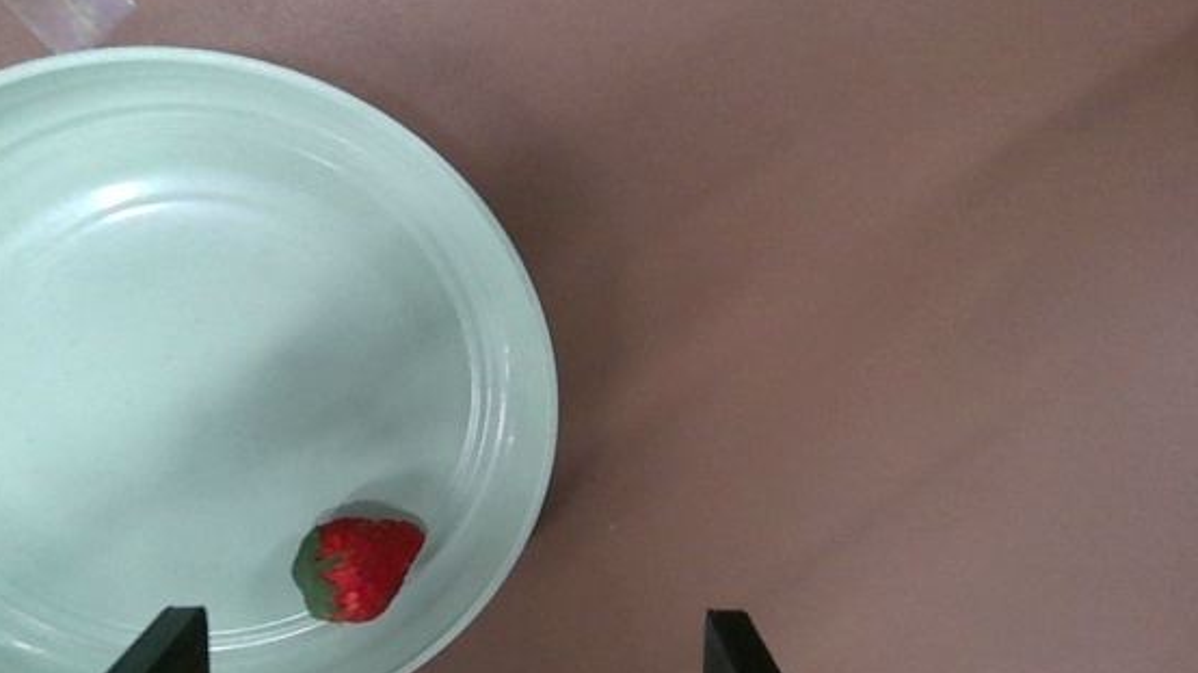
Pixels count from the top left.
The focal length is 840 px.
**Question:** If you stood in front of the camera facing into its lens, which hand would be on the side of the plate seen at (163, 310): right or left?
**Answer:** Right.

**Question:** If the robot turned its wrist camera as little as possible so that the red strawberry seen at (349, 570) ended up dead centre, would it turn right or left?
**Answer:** Left.

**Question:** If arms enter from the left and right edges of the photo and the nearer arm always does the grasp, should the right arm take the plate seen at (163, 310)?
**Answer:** No.

